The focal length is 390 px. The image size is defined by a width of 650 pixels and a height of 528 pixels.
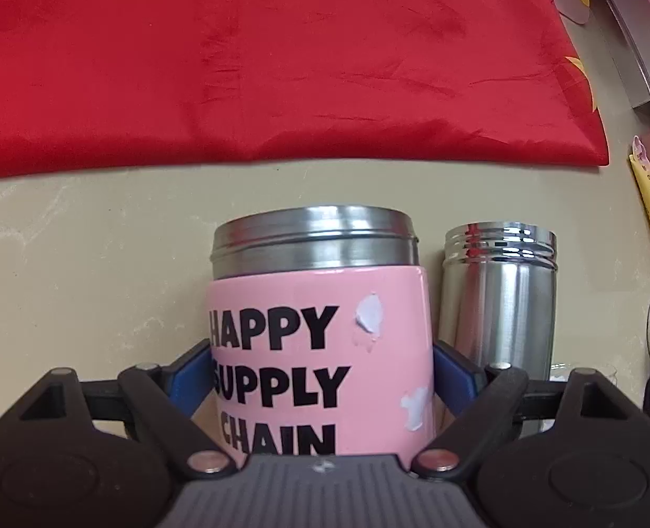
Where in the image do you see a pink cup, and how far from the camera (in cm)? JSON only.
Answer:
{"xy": [322, 351], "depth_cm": 10.2}

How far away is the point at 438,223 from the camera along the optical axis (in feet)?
0.742

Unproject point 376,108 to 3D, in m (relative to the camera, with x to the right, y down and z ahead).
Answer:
(0.029, -0.088, 0.210)

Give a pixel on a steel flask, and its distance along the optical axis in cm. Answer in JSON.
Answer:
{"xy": [499, 299], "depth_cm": 17.2}

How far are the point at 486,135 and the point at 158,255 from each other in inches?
8.33

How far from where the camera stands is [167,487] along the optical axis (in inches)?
2.04

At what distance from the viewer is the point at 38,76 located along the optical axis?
0.144 metres

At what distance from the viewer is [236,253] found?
0.358 ft

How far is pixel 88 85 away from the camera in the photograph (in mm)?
155

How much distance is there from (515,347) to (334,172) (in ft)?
0.424

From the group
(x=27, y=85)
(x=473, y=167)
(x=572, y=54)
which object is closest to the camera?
(x=27, y=85)

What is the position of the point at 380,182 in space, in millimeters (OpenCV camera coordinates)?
(31, -46, 216)

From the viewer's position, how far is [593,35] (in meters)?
0.345

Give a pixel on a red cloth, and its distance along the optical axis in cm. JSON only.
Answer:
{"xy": [233, 30], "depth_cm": 17.7}

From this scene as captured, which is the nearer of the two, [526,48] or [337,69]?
[337,69]

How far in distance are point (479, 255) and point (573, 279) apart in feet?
0.492

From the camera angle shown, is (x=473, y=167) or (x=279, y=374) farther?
(x=473, y=167)

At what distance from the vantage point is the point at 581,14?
32.8 centimetres

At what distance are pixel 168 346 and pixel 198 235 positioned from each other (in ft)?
0.181

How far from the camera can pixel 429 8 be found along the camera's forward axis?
22.7 cm
